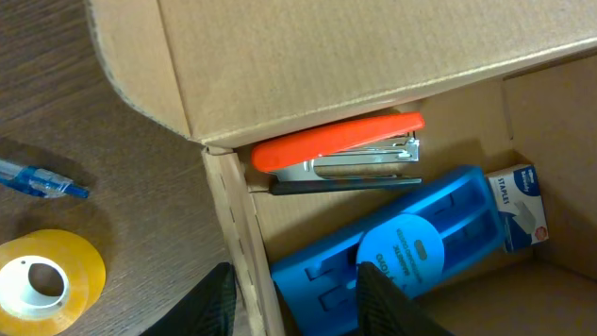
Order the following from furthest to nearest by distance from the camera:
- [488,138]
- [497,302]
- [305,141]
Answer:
[488,138], [497,302], [305,141]

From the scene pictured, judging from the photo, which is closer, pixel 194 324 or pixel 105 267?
pixel 194 324

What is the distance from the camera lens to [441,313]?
7.43 inches

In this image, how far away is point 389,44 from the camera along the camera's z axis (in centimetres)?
9.7

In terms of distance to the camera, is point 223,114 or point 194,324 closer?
point 194,324

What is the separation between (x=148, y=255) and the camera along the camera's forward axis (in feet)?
0.610

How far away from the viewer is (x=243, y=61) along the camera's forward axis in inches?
3.66

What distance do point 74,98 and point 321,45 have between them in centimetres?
15.7

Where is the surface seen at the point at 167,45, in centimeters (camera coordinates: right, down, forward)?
(-4.0, -3.7, 9.2)

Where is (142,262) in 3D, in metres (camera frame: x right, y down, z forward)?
(-0.095, 0.058, 0.186)

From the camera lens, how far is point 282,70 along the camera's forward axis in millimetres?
94

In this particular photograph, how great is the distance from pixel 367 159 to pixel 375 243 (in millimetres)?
50

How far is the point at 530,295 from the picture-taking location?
18.6cm

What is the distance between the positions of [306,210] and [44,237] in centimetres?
14.6

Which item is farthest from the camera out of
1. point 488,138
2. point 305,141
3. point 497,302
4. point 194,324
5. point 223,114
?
point 488,138

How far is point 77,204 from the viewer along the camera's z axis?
7.04 inches

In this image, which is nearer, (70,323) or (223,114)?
(223,114)

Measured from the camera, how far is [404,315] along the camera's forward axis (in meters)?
0.062

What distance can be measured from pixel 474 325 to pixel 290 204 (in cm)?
12.8

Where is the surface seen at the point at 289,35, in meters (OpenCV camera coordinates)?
(-0.003, -0.041, 0.094)

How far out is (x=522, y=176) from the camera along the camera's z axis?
0.196 m

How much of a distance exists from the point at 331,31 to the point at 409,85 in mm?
30

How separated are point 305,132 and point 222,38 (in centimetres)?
8.2
